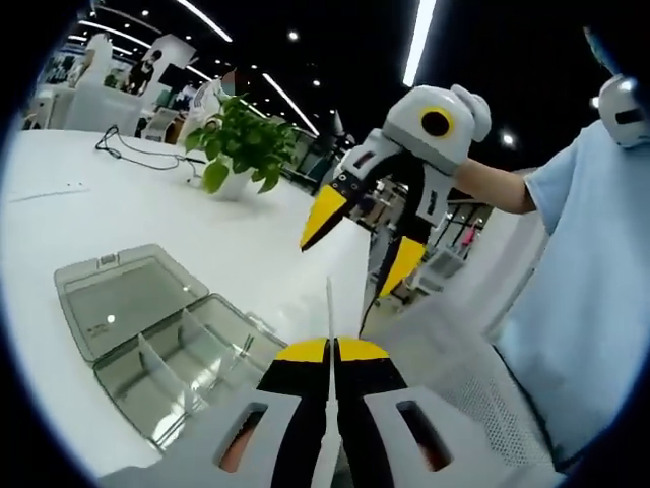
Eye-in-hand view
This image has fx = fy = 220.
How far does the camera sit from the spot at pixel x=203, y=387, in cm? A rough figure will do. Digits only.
13
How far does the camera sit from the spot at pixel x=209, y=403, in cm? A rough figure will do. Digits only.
12
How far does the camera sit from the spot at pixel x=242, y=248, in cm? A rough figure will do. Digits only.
41
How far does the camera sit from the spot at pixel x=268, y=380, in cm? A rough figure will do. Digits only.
6
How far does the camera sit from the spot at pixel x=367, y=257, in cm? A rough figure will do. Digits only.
91
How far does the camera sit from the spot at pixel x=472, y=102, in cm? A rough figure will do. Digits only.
12
